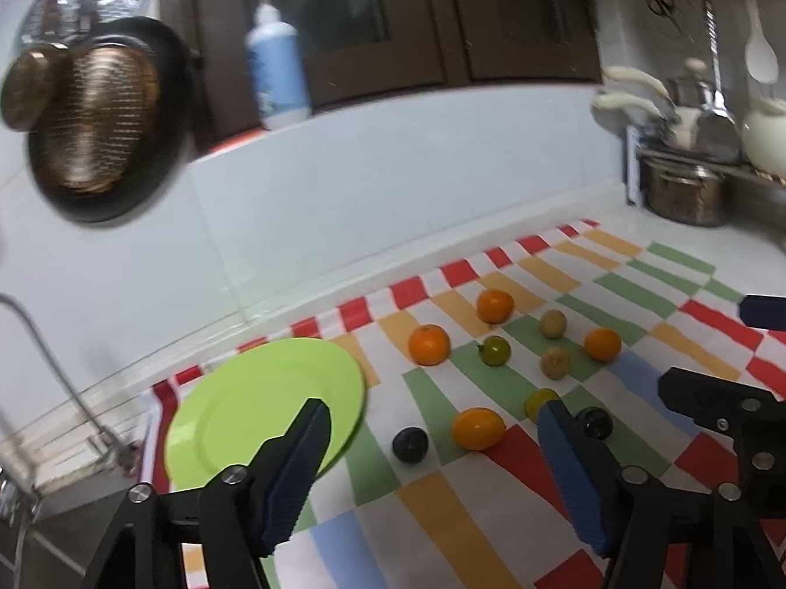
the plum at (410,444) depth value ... 9.6 inches
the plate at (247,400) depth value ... 12.9 inches
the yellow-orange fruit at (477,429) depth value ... 9.4 inches
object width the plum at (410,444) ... 1.1 inches
